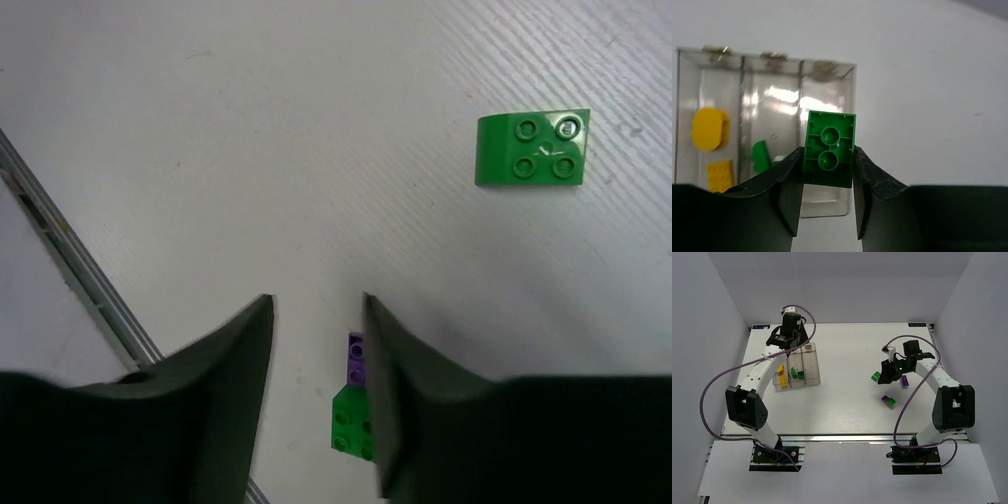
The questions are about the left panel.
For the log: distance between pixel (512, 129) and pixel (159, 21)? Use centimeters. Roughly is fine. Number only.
25

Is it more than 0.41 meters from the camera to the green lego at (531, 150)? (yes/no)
no

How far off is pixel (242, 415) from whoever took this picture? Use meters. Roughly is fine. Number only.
0.10

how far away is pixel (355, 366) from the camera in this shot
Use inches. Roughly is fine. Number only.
9

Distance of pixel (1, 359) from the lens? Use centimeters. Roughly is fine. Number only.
46

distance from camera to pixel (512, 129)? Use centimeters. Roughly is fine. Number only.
18

